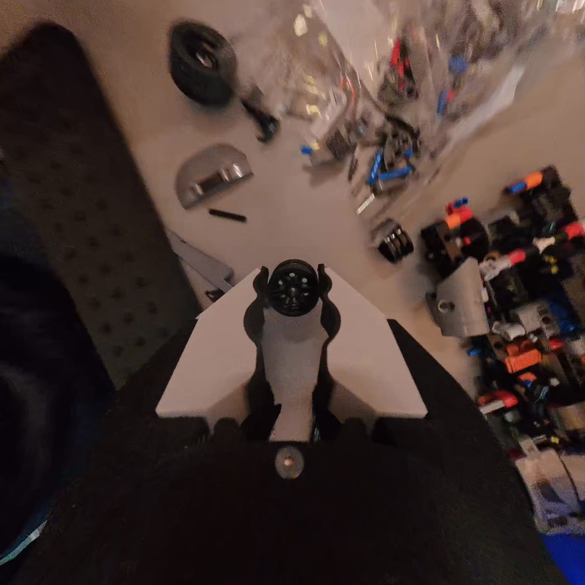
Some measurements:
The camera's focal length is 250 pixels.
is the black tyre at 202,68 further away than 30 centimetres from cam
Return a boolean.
False
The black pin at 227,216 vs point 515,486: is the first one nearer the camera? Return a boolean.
False
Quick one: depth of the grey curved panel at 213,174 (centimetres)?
Its depth is about 18.7 centimetres.
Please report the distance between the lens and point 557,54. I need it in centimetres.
Its depth is about 14.9 centimetres.
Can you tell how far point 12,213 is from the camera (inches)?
Looks like 11.9 inches.
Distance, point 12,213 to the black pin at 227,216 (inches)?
Estimated: 12.4 inches.
